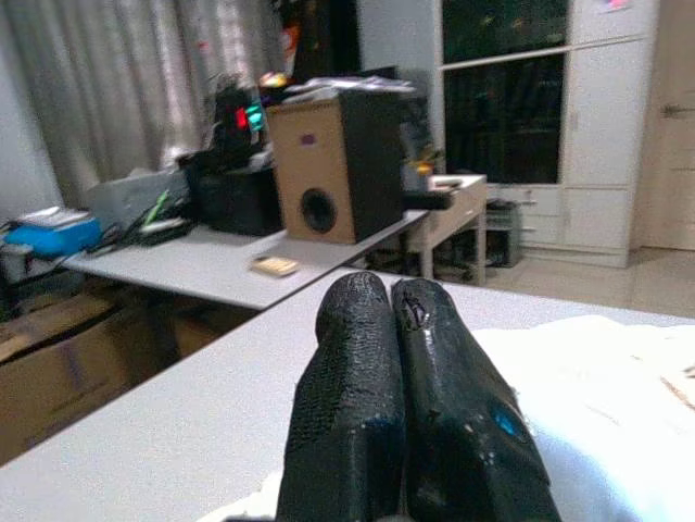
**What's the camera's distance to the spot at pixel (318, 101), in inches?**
37.9 in.

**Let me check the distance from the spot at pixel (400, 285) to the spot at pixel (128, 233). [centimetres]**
134.7 cm.

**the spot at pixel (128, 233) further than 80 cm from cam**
Yes.

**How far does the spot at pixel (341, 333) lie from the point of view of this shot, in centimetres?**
7.1 cm.

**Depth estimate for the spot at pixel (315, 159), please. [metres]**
1.023 m.

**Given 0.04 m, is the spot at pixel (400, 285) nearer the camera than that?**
No.

